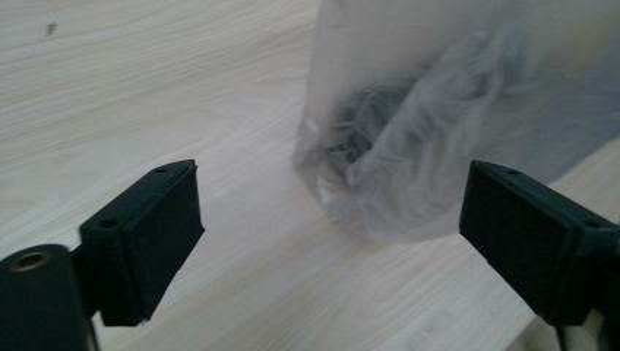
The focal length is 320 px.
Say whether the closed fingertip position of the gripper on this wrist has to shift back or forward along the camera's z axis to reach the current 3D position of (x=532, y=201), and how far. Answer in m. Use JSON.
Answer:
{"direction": "back", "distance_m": 0.037}

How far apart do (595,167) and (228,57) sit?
13.63 inches

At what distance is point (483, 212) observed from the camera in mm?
90

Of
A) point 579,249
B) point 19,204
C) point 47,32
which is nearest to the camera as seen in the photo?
point 579,249

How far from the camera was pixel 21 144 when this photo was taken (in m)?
0.208

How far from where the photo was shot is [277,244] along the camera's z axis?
0.207m

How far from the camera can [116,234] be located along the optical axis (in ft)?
0.209

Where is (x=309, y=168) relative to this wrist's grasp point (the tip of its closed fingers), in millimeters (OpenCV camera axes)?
(-10, -7, 124)

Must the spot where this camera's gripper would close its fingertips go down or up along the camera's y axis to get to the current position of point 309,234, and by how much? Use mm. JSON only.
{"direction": "down", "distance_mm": 38}

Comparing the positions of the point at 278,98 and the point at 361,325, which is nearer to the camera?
the point at 361,325

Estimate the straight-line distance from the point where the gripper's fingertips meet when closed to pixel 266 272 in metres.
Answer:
0.111

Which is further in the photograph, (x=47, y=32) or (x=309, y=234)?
(x=47, y=32)

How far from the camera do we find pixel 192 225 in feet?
0.311

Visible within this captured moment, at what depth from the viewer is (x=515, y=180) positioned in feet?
0.273

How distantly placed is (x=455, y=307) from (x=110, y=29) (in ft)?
1.121

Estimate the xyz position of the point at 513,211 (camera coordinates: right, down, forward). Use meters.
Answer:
(0.051, 0.009, 0.079)

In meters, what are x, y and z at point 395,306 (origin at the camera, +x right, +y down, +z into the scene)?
(0.055, 0.083, 0.202)

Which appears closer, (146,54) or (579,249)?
(579,249)

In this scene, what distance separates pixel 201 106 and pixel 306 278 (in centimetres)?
15.2

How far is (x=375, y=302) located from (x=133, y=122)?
21.0 cm

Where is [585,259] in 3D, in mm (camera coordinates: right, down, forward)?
(56, 17, 64)

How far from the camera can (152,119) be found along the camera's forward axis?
0.234m

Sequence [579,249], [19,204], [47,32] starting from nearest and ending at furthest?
1. [579,249]
2. [19,204]
3. [47,32]

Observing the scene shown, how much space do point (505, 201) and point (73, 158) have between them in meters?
0.245

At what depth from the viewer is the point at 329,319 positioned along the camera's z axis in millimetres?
192

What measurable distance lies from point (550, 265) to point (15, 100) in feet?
1.018

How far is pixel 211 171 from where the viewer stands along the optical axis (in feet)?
0.731
